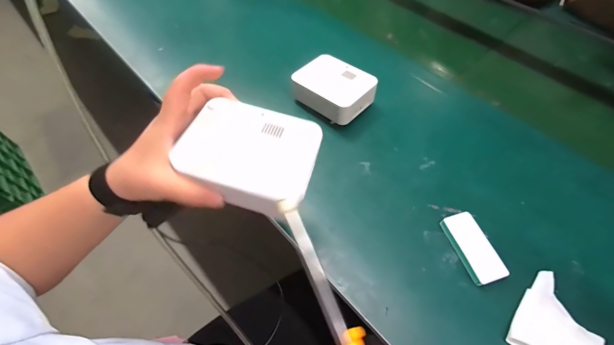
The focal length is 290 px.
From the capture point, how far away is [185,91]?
11.04 inches

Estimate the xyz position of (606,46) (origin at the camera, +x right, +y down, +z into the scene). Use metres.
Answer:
(0.683, -0.288, 0.669)

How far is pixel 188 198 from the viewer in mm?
281

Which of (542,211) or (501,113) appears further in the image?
(501,113)

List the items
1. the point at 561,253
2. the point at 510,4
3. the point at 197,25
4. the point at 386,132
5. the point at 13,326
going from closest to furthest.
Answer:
the point at 13,326 < the point at 561,253 < the point at 386,132 < the point at 197,25 < the point at 510,4

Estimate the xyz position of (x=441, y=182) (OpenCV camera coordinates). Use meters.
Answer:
(0.208, 0.016, 0.454)

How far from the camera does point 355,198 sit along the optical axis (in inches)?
17.18

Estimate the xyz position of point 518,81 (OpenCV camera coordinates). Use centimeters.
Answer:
(62.4, -26.9, 86.3)

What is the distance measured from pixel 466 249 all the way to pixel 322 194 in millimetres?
206

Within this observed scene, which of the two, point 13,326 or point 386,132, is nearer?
point 13,326

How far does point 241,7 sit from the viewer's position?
72.9 cm

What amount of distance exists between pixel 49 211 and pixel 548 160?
0.694 meters

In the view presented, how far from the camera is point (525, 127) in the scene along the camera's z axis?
1.723 ft

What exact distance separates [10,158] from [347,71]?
4.576 ft

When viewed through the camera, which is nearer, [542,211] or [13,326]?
[13,326]

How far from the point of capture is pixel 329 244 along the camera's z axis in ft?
1.328

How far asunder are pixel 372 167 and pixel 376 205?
0.068 m

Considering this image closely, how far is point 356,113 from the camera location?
0.501 m

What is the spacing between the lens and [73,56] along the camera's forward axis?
1.589m

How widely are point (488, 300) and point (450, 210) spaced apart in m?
0.123

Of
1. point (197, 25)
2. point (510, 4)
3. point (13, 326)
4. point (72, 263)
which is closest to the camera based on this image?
point (13, 326)

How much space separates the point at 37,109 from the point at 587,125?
7.090 feet

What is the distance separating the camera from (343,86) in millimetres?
492
